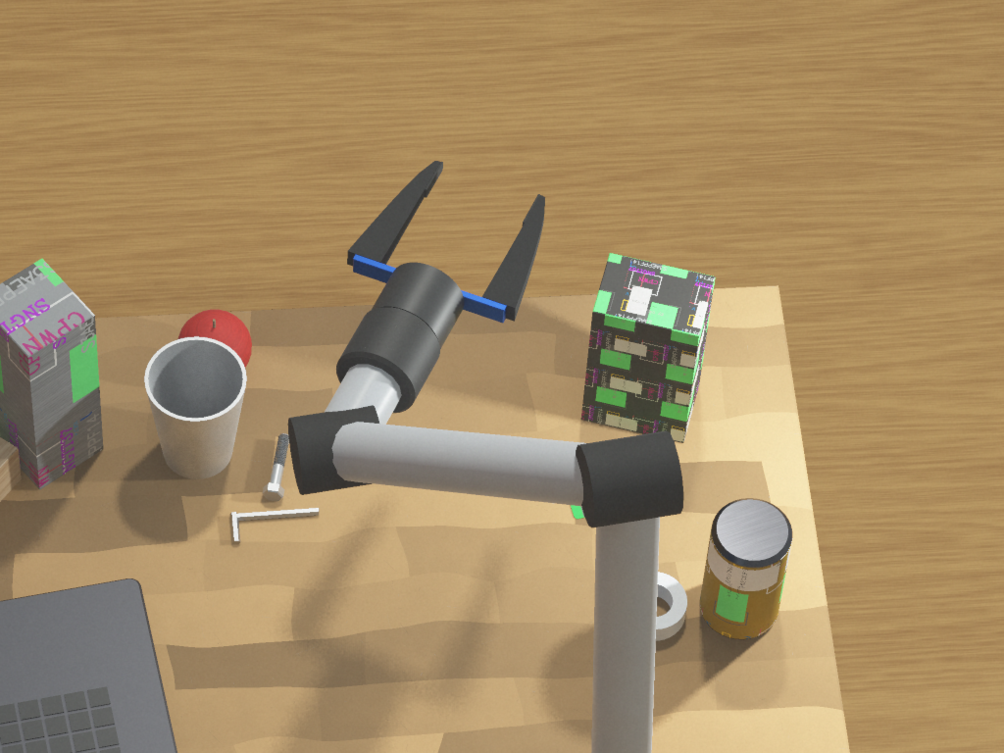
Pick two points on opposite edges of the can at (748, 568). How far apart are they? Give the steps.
Real span ≈ 6.5 cm
Edges: (706, 561), (785, 576)
Span in pixels = √((785 - 706)² + (576 - 561)²) = 80 px
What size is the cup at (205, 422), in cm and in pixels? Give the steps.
Real span ≈ 12.0 cm
Edges: (185, 338), (218, 472)
Span in pixels = √((218 - 185)² + (472 - 338)²) = 138 px
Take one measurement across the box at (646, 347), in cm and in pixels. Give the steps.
Real span ≈ 9.5 cm
Edges: (590, 335), (702, 360)
Span in pixels = √((702 - 590)² + (360 - 335)²) = 115 px
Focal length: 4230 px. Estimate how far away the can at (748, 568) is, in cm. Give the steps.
Distance from the camera = focal length × real span / span in pixels = 4230 × 6.5 / 80 = 343.7 cm
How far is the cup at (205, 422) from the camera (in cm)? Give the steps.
Distance from the camera = focal length × real span / span in pixels = 4230 × 12.0 / 138 = 367.8 cm
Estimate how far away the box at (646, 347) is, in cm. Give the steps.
Distance from the camera = focal length × real span / span in pixels = 4230 × 9.5 / 115 = 349.4 cm
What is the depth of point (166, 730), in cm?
340.8
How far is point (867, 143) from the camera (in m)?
4.970
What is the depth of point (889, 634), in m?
4.594
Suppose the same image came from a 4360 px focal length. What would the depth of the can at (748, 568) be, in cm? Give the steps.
Distance from the camera = focal length × real span / span in pixels = 4360 × 6.5 / 80 = 354.2 cm
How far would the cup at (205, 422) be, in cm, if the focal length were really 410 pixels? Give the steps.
Distance from the camera = focal length × real span / span in pixels = 410 × 12.0 / 138 = 35.7 cm
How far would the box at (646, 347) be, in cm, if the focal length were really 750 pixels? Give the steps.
Distance from the camera = focal length × real span / span in pixels = 750 × 9.5 / 115 = 62.0 cm
